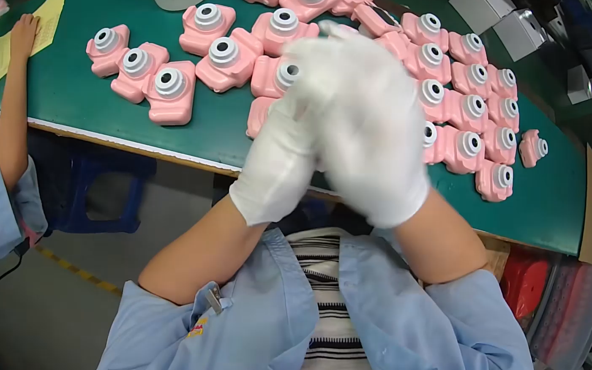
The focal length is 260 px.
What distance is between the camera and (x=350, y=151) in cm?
15.2

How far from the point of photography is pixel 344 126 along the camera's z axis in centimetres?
14.6

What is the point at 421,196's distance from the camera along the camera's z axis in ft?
0.608

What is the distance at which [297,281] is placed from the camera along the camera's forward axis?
0.248m

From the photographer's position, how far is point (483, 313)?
190 millimetres

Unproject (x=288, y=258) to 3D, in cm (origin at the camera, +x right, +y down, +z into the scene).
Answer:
(-0.8, 8.5, 29.0)

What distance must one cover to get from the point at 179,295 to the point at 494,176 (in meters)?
0.450

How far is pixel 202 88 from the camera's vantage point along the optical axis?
11.35 inches

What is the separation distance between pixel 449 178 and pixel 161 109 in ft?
1.277

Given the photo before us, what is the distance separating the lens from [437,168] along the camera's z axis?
32.4cm

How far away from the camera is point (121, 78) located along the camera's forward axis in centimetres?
25.5

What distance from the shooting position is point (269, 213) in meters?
0.211

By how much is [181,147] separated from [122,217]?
757 millimetres

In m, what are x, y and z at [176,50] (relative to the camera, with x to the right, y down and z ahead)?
(-0.154, -0.178, 0.282)

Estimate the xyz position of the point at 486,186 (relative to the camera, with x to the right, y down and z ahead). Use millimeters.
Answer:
(288, 4, 312)
